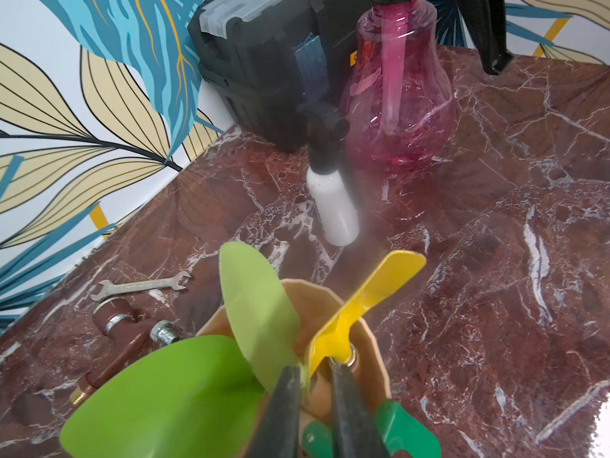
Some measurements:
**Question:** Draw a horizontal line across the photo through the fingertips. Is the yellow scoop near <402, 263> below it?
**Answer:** no

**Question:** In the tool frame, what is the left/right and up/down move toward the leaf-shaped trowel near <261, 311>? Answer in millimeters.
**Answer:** 32 mm to the left, then 35 mm down

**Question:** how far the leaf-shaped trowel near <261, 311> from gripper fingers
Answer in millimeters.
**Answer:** 80 mm

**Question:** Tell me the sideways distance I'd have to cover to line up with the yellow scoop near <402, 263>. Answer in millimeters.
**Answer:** 36 mm to the right

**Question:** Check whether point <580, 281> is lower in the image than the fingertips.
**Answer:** no

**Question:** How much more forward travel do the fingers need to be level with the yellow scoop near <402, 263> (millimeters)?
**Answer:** 33 mm

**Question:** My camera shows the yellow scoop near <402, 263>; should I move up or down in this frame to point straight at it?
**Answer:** up

